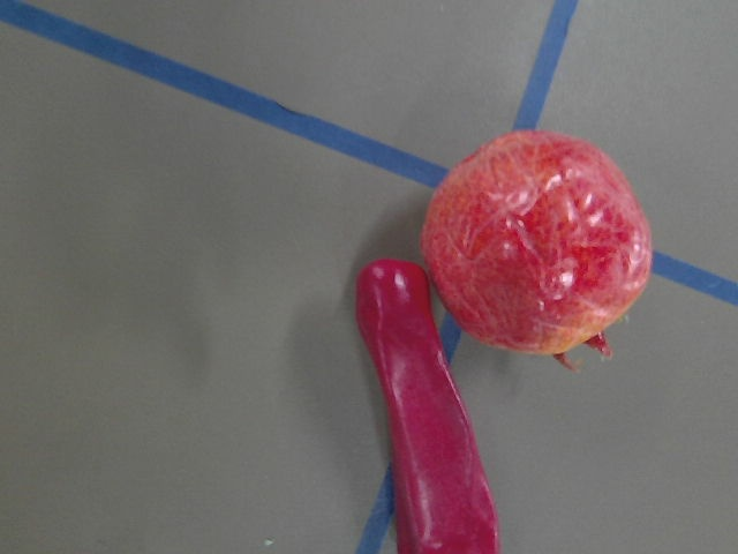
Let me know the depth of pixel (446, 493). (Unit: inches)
8.2
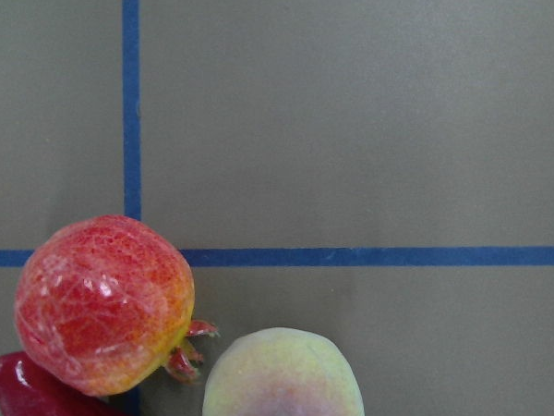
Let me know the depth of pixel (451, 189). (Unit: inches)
8.9
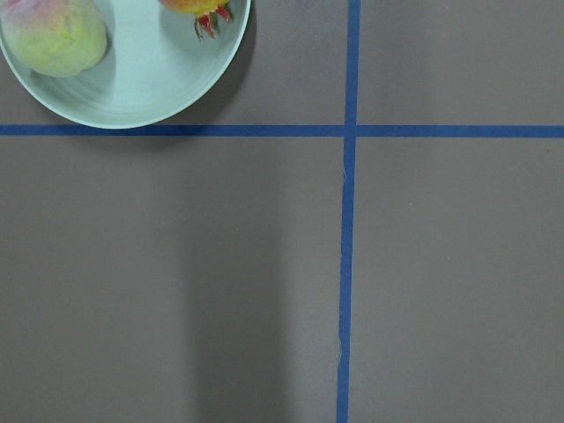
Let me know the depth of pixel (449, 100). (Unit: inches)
13.6
